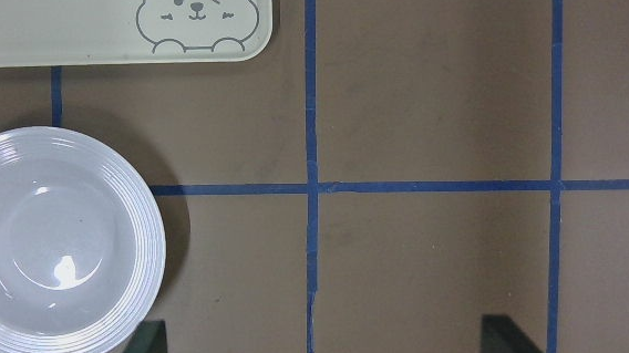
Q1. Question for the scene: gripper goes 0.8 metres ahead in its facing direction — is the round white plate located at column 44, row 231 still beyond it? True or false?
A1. false

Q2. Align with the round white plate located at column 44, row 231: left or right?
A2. left

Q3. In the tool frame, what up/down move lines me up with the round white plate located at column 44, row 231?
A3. 0.063 metres down

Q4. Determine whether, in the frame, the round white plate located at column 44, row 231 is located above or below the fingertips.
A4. above

